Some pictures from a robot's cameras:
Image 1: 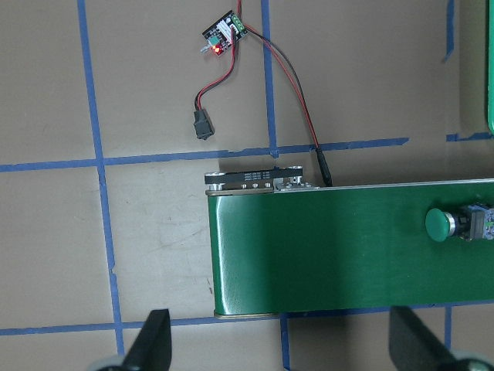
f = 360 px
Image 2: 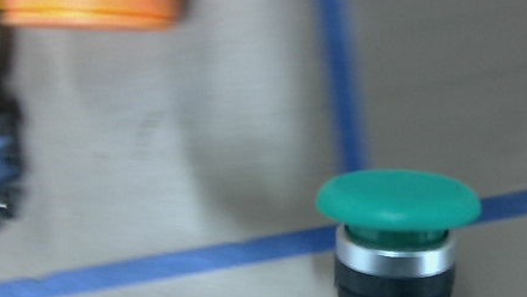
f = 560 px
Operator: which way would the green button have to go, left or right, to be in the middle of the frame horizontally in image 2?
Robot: left
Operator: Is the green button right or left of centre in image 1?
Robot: right
